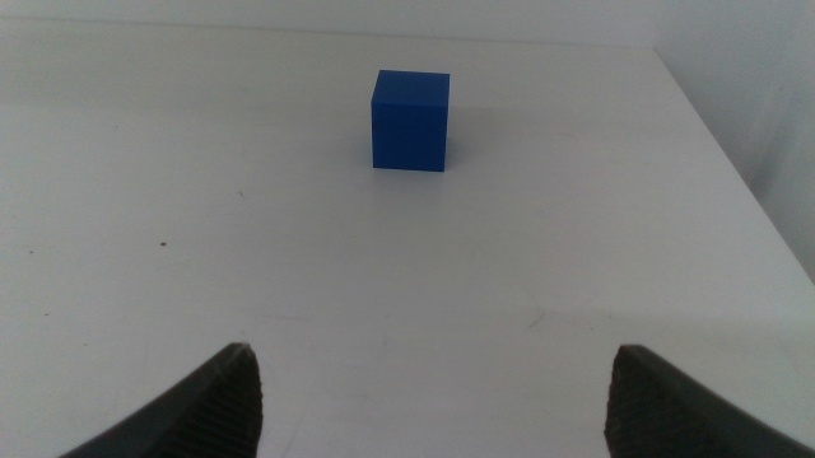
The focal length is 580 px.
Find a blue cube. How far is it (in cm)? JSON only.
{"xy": [410, 121], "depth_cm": 38.5}
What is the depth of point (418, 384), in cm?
27.2
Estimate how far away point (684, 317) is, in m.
0.312
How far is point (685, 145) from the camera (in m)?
0.462
